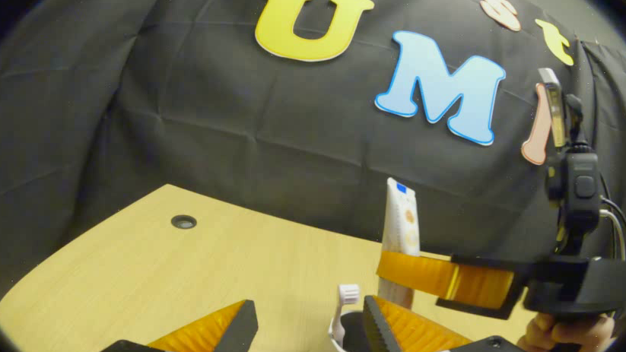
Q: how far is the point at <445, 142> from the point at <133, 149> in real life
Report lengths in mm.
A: 1095 mm
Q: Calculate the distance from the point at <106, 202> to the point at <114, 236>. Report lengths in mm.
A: 669 mm
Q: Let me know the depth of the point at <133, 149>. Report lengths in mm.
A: 731 mm
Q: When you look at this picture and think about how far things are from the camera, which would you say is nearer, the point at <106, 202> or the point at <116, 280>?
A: the point at <116, 280>
